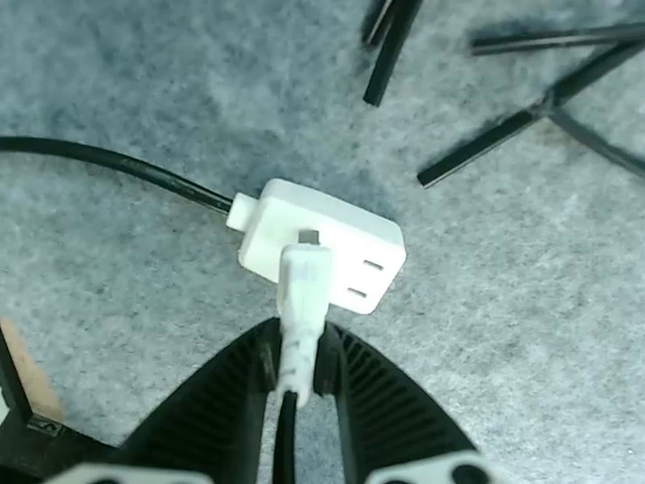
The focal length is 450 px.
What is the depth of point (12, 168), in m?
0.144
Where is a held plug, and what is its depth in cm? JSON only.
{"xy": [303, 292], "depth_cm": 11.4}
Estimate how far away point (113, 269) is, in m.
0.164
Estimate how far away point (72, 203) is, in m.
0.150
